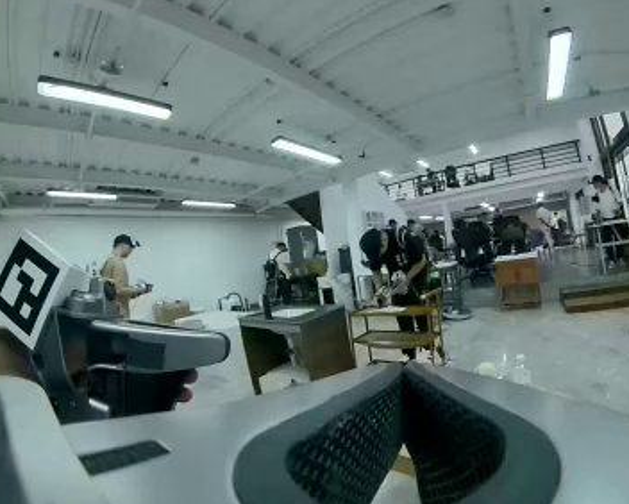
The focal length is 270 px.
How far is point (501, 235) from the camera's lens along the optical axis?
3701 mm

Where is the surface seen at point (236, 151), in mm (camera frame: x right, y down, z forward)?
(-1164, -1411, 3882)

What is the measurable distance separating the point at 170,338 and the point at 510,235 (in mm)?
4668

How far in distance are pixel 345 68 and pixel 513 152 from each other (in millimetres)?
4107

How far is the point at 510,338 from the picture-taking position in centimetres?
220.4

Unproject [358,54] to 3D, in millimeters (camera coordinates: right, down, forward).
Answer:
(275, -1731, 2034)

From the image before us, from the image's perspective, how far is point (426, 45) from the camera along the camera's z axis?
5.974ft

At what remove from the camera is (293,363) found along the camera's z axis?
7.903 ft

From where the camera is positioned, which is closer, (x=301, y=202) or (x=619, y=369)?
(x=619, y=369)

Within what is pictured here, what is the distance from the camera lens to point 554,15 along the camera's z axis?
3.593ft

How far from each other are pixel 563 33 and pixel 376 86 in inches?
73.09

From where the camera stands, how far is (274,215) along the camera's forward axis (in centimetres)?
631.2

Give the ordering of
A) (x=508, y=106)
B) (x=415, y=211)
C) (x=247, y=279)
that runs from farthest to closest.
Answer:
1. (x=247, y=279)
2. (x=415, y=211)
3. (x=508, y=106)

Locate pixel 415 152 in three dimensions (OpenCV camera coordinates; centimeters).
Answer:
(154.5, -160.7, 392.4)

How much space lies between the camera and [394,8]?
1475 mm

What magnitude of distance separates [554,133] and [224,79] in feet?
18.06

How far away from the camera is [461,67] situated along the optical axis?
80.06 inches

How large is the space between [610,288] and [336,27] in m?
4.13

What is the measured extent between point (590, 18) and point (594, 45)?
1.486ft

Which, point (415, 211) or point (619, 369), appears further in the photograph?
point (415, 211)

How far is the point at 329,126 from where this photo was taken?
3.40 meters

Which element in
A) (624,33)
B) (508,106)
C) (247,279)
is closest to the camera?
(624,33)

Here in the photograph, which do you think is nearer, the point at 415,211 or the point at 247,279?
the point at 415,211
